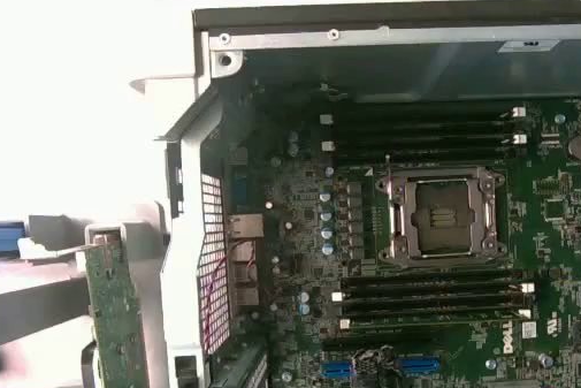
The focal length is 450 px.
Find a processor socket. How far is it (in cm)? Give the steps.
Pixel: (442, 222)
Opposite edges: (391, 218), (495, 215)
Size in pixels = √((495 - 391)² + (218 - 215)²) = 104 px
True size ≈ 8.2 cm
Depth = focal length · true size / size in pixels = 450 · 8.2 / 104 = 35.5 cm
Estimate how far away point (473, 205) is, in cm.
35.6
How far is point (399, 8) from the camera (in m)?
0.208
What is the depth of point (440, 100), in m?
0.353
